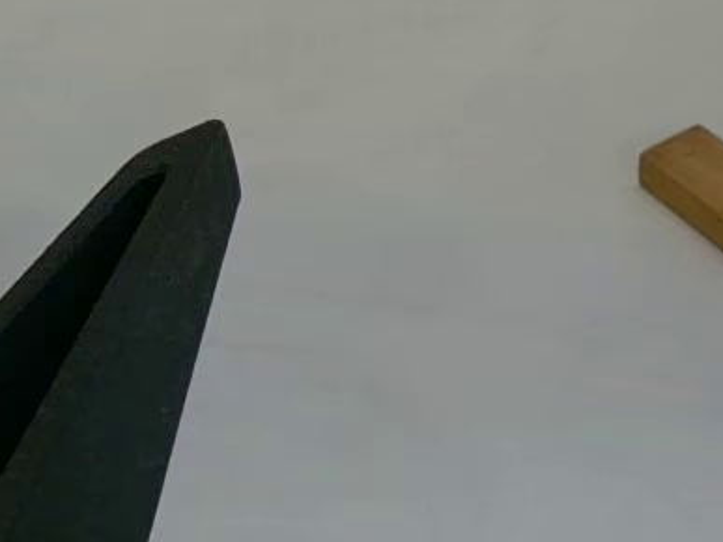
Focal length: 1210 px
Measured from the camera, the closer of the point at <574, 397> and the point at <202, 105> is the point at <574, 397>.
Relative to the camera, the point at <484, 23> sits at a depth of 54.6 cm.
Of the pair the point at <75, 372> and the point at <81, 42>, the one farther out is the point at <81, 42>.
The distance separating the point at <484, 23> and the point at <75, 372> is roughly 47.5 cm.
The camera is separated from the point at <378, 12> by 56.2 cm.
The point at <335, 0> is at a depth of 57.1 cm.
